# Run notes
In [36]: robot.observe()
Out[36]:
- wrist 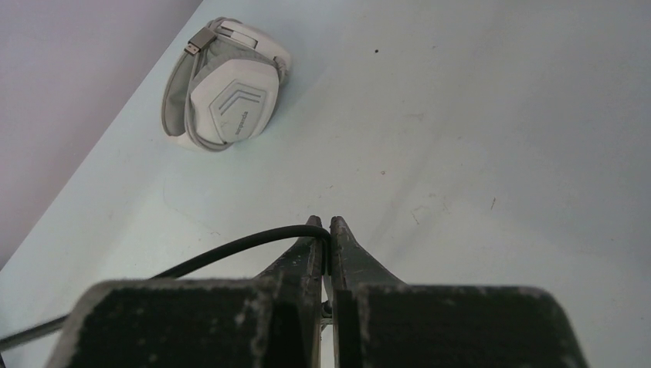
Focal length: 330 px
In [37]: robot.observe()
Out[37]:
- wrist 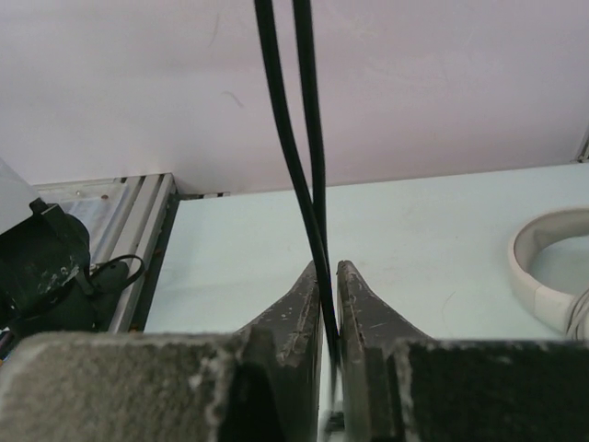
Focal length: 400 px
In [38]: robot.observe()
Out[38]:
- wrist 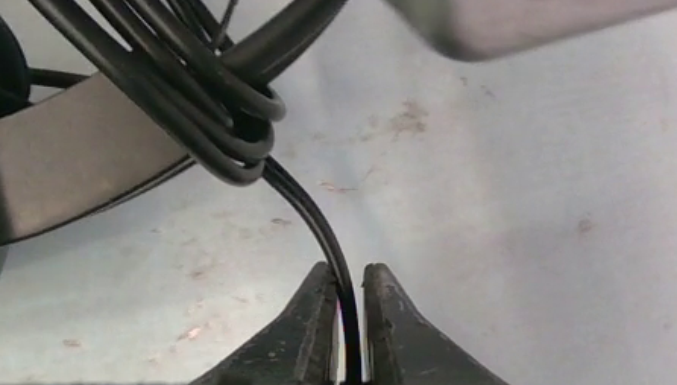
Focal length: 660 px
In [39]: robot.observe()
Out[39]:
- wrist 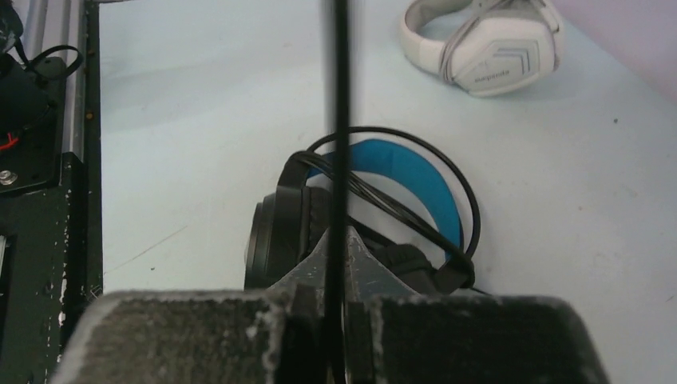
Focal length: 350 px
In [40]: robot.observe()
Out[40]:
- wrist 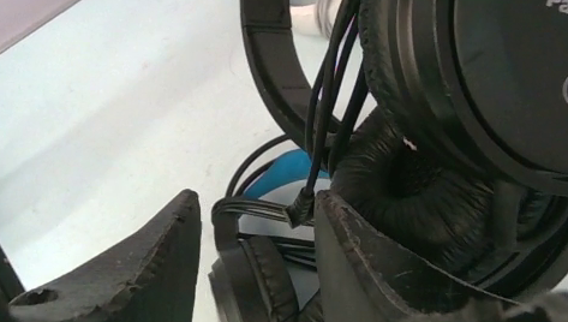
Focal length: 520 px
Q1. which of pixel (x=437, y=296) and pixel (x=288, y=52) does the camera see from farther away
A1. Pixel (x=288, y=52).

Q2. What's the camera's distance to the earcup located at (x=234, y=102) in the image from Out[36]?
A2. 0.364 m.

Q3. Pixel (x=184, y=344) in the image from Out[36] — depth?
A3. 0.031 m.

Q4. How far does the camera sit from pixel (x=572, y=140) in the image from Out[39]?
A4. 0.411 m.

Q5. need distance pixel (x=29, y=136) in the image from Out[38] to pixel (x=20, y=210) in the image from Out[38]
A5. 0.012 m.

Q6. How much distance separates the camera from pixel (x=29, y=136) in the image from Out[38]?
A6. 0.101 m.

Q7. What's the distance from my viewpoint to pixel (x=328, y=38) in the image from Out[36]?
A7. 0.453 m.

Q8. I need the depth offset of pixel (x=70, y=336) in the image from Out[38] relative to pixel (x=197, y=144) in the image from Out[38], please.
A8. 0.065 m.

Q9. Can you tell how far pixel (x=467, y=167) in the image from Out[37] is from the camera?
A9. 0.675 m.

